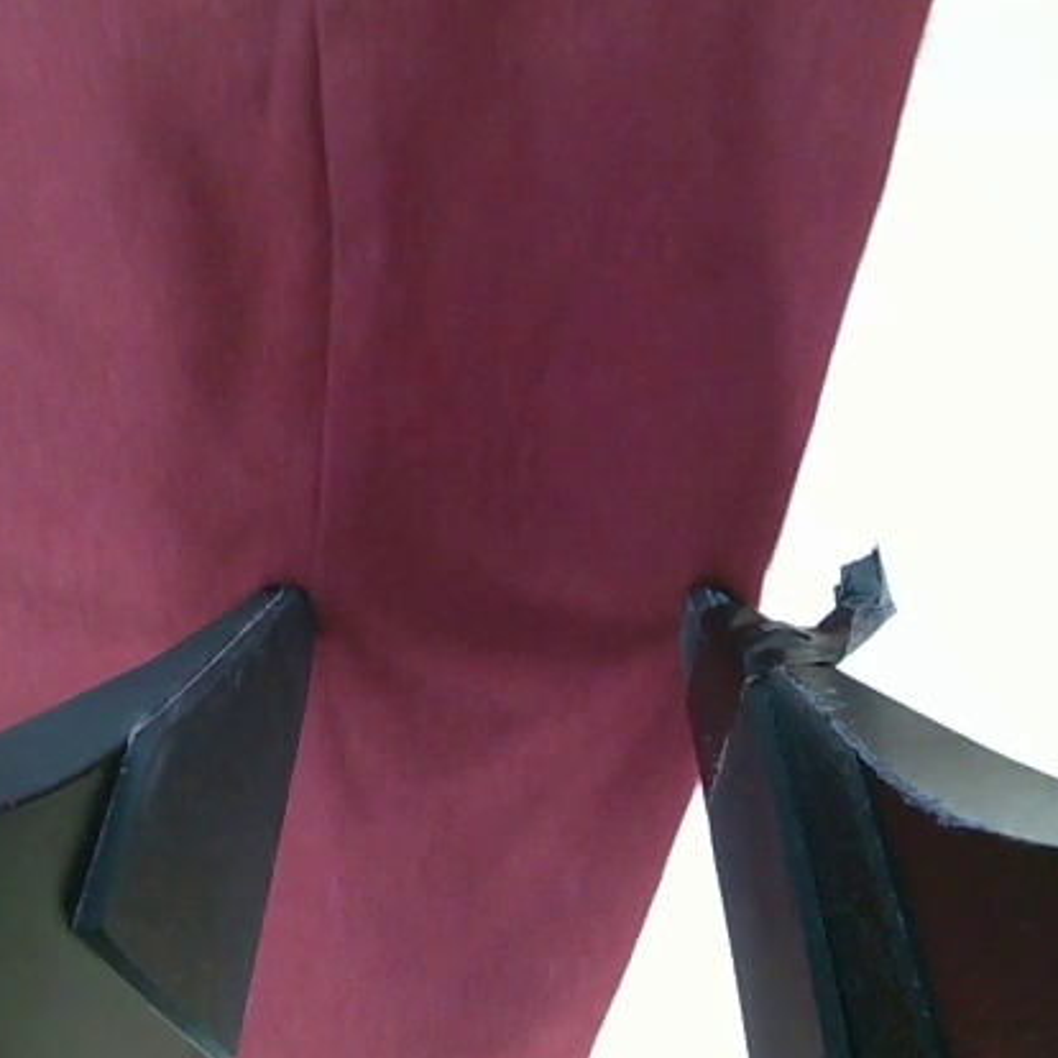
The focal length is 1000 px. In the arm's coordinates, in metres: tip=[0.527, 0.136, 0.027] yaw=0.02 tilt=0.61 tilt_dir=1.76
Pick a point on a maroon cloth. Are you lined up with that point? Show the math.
Maroon cloth: pixel (187, 238)
Spot straight below the gripper: (495, 602)
Gap right in the picture ≈ -0.043 m
Gap up in the picture ≈ 0.053 m
Picture right, in the arm's axes = (cos(yaw), sin(yaw)) = (cos(0.02), sin(0.02)) = (1.000, 0.020)
Picture up, in the arm's axes = (-sin(yaw), cos(yaw)) = (-0.020, 1.000)
Move = gap right × picture right + gap up × picture up = -0.043 × (1.000, 0.020) + 0.053 × (-0.020, 1.000) = (-0.044, 0.052) m
New position = tip + move = (0.527, 0.136) + (-0.044, 0.052) = (0.483, 0.188) m
Distance to move = √((-0.044)² + 0.052²) = 0.068 m
Lined up (within 0.02 m)? 0.068 ≥ 0.02, so no
